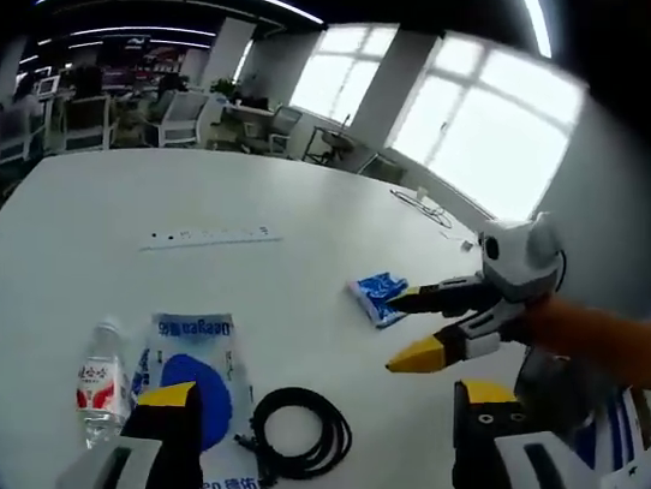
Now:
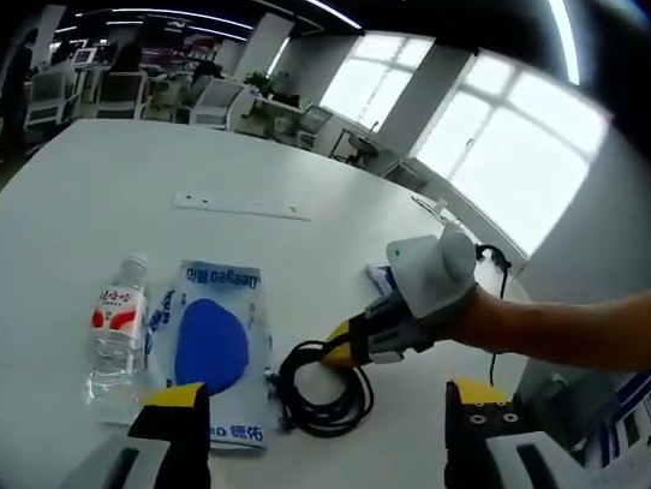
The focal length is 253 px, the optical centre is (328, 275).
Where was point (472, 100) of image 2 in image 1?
[443, 83]
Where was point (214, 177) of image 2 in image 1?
[180, 206]
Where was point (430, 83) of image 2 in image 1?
[398, 70]
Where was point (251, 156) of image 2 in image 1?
[219, 175]
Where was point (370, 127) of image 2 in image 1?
[342, 122]
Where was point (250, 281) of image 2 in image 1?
[223, 328]
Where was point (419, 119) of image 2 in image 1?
[391, 108]
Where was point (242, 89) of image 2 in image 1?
[208, 99]
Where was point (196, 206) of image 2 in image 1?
[164, 244]
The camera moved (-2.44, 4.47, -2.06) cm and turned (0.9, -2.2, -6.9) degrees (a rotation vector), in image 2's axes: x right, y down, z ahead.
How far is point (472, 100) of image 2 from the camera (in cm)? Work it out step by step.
Same point in image 1: (443, 83)
Lens distortion: too large to triangulate
Estimated depth ≈ 192.1 cm
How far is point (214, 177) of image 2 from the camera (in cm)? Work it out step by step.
Same point in image 1: (180, 206)
Lens distortion: too large to triangulate
Estimated depth ≈ 49.8 cm
